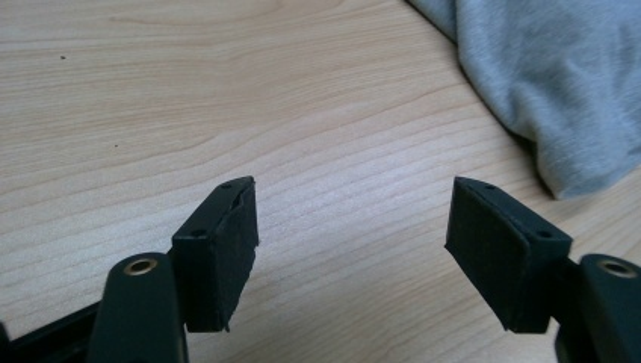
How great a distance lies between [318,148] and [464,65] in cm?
10.9

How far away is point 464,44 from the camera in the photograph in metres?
0.192

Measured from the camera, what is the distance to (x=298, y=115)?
16.1cm

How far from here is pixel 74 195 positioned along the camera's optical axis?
12.5 centimetres

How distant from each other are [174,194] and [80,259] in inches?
1.49

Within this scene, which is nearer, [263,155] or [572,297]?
[572,297]

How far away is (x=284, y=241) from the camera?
0.127 meters

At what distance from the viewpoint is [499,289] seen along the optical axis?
75 millimetres

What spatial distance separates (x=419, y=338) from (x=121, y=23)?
0.699ft

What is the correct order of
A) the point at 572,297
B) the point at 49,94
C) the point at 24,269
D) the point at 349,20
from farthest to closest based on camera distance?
the point at 349,20, the point at 49,94, the point at 24,269, the point at 572,297

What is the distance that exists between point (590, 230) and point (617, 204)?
0.085ft

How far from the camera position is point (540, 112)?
0.158 m

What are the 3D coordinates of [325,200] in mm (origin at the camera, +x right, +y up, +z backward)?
(2, -8, -139)

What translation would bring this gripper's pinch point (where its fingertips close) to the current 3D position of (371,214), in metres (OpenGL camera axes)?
(0.012, -0.006, -0.025)

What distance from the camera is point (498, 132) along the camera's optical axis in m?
0.174

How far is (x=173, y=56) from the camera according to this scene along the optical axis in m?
0.171

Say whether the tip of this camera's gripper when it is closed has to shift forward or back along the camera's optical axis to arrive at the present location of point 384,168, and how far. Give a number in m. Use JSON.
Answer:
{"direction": "forward", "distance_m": 0.038}

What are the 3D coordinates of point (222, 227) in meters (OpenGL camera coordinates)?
(-0.022, -0.010, -0.073)

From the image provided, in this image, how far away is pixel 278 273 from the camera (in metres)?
0.121

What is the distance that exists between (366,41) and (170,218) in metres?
0.151

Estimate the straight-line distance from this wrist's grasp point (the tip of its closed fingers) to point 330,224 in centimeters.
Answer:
2.3

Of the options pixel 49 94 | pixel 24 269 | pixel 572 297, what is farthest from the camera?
pixel 49 94

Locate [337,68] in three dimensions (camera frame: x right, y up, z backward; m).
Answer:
(0.010, 0.063, -0.183)

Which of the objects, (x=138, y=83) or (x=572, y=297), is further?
(x=138, y=83)

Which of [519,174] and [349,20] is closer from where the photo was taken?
[519,174]

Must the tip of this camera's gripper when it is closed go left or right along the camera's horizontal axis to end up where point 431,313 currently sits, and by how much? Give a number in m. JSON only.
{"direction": "right", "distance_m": 0.031}

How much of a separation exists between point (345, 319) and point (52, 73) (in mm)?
174
